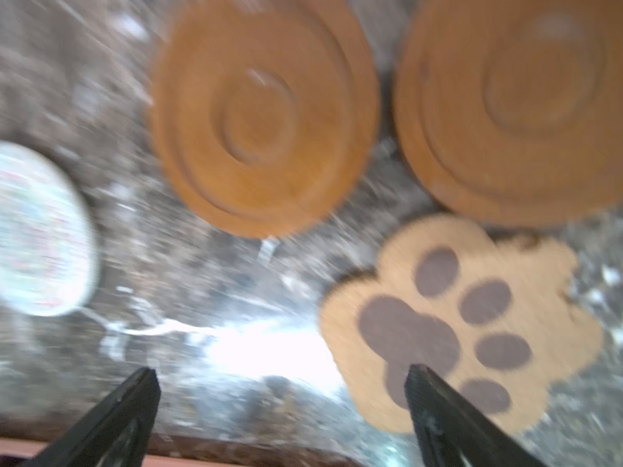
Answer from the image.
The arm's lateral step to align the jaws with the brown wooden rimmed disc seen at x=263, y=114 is 0.7 centimeters to the left.
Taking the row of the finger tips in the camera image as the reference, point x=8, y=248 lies above it.
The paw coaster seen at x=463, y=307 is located 9.7 centimeters from the end effector's fingertips.
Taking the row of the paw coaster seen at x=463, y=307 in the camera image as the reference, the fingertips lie below it.
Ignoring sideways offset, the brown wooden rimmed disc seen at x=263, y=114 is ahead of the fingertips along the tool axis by 6.9 centimeters.
